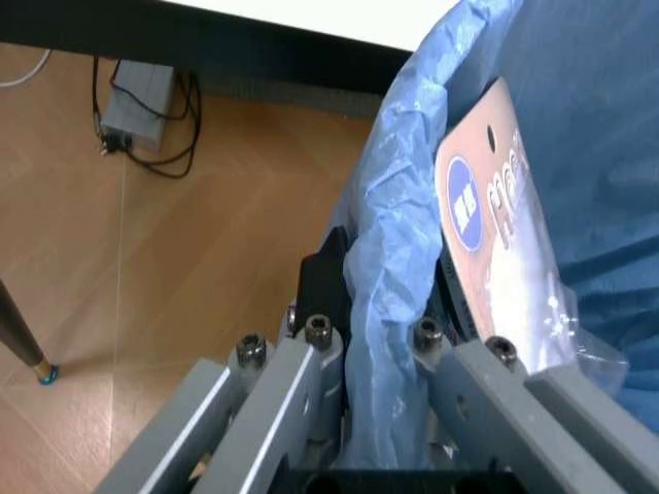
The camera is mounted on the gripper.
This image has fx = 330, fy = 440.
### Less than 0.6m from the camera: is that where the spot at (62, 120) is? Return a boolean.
false

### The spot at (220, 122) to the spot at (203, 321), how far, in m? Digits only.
0.429

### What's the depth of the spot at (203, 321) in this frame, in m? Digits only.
0.775

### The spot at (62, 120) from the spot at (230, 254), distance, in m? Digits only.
0.469

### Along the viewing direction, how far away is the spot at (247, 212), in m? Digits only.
0.893

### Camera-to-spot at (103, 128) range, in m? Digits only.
0.792

